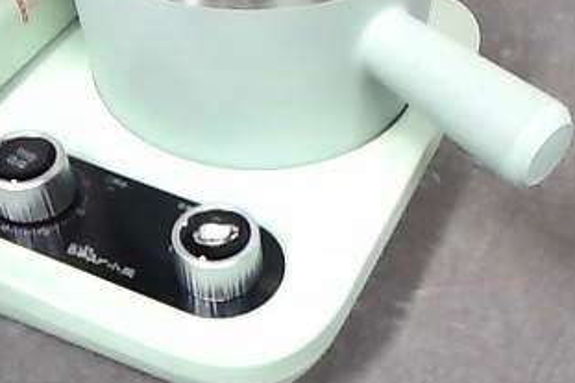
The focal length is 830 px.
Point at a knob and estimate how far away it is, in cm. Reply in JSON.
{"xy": [26, 176], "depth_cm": 32.1}
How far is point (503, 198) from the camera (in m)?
0.424
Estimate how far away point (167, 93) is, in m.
0.331
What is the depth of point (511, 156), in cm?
28.5
